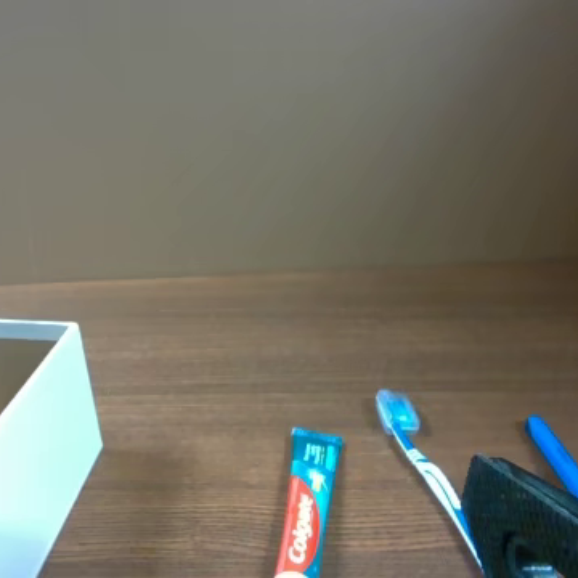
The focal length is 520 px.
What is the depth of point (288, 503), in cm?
30.2
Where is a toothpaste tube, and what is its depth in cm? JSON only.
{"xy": [317, 447], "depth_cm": 34.8}
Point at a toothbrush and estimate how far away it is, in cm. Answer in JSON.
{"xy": [398, 416], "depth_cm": 37.2}
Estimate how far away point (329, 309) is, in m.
0.543
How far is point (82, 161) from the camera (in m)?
0.568
